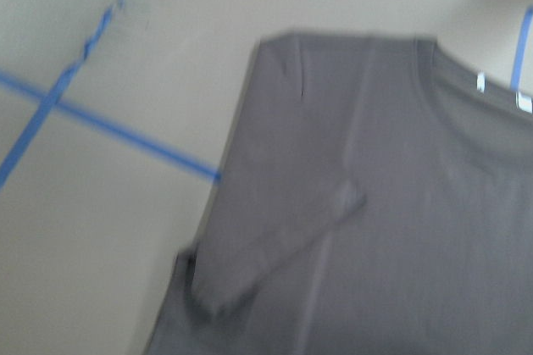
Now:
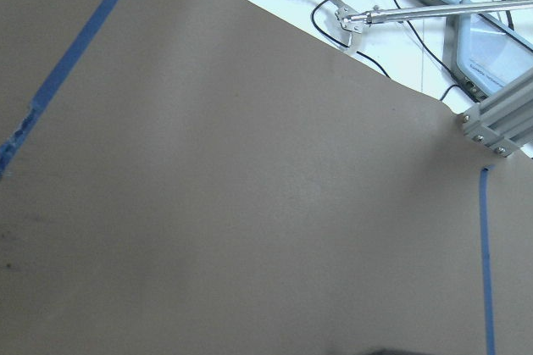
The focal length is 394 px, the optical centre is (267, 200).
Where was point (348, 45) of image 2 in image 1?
out of view
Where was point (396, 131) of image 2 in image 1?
out of view
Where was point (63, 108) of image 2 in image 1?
out of view
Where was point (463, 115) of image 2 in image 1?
out of view
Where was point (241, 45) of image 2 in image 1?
out of view
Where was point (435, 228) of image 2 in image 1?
[469, 43]
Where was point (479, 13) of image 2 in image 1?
out of view
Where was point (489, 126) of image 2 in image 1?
out of view
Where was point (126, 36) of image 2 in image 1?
out of view
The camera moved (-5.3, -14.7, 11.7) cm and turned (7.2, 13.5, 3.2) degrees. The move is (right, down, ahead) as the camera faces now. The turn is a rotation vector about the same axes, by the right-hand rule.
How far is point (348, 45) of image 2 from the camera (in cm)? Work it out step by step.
Same point in image 1: out of view, so can't triangulate
Depth by eye ≈ 58.3 cm
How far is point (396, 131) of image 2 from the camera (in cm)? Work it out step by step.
Same point in image 1: out of view, so can't triangulate
Depth by eye ≈ 39.5 cm
